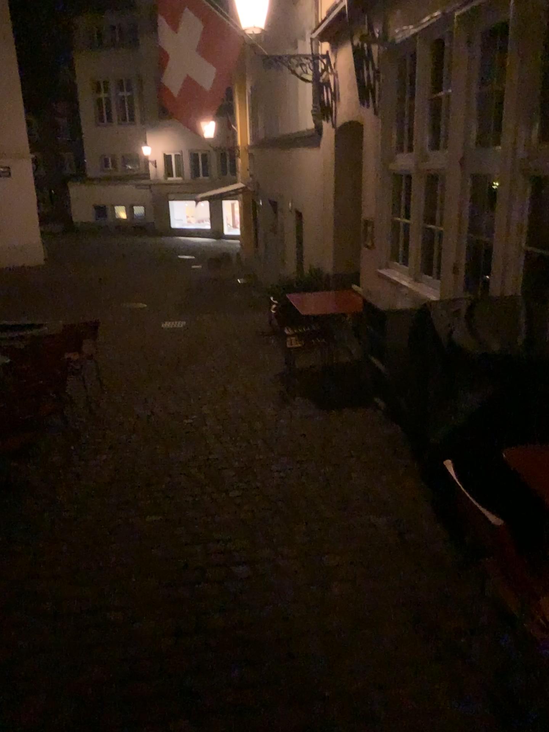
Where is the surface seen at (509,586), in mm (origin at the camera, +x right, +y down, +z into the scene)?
(660, 639, 1703)

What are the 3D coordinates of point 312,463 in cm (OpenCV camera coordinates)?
(25, 69, 400)

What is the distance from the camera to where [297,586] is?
2.63 m

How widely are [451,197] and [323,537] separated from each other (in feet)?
8.98

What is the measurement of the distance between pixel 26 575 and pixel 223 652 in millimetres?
1120

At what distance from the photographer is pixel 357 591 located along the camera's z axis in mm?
2543

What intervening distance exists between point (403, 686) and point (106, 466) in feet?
8.70

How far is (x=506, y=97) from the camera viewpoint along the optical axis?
353 centimetres

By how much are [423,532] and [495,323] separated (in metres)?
1.09

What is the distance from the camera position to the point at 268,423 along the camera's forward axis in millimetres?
4824

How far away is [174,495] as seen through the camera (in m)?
3.64

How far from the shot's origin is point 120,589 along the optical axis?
105 inches

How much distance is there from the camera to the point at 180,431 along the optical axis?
4699mm

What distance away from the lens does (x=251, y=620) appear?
2410mm

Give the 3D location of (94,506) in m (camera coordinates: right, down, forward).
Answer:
(-1.04, 0.86, 3.52)

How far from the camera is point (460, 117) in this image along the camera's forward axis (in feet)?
13.8

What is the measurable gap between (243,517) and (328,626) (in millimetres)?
1051
